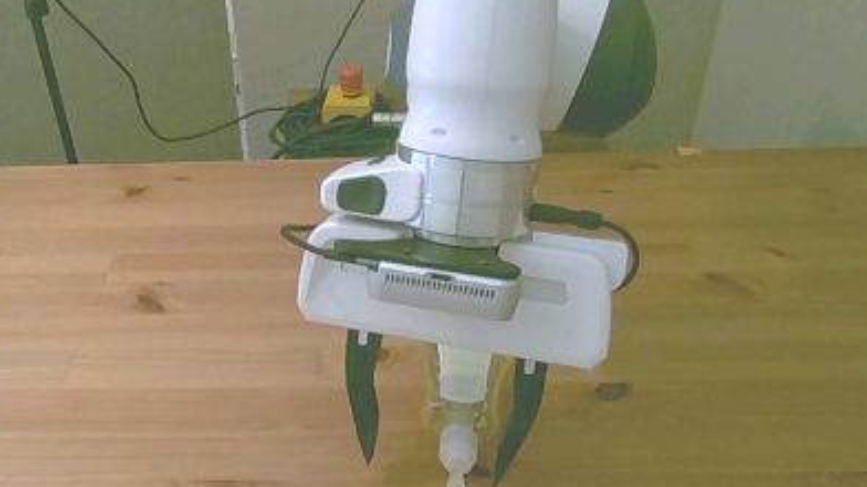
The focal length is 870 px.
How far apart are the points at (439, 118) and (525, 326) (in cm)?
14.1
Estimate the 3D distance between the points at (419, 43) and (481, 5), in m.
0.04
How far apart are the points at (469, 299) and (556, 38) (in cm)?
16.5
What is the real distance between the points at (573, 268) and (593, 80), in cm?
12.9
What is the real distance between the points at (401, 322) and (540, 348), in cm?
8.8
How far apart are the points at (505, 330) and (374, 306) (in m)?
0.08
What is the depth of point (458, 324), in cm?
54.6
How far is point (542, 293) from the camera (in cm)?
52.9
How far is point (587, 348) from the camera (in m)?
0.53
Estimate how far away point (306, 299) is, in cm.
57.0
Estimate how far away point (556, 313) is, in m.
0.53
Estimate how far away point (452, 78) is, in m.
0.49
